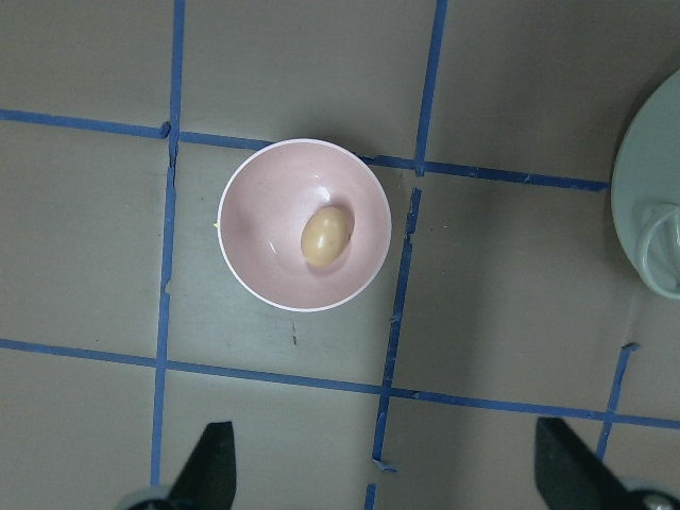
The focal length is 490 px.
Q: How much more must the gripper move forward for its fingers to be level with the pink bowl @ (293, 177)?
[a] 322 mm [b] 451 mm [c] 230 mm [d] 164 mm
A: [a]
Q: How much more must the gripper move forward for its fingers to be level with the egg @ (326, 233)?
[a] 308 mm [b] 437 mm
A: [a]
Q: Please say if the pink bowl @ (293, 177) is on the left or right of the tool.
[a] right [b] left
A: [b]
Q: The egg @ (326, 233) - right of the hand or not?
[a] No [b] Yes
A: [a]
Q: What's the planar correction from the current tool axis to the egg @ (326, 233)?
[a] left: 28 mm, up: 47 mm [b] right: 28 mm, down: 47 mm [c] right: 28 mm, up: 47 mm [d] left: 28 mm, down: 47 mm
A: [a]
